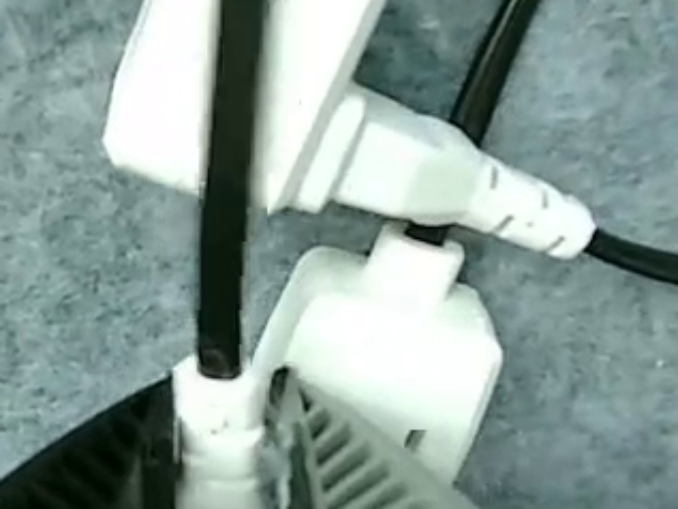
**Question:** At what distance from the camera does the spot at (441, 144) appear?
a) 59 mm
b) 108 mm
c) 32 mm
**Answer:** b)

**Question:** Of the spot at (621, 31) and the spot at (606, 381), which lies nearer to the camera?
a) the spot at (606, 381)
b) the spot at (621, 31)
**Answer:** b)

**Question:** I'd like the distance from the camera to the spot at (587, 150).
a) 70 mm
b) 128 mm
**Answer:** b)

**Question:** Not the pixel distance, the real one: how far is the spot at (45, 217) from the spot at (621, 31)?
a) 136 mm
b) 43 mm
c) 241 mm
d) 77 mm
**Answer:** d)

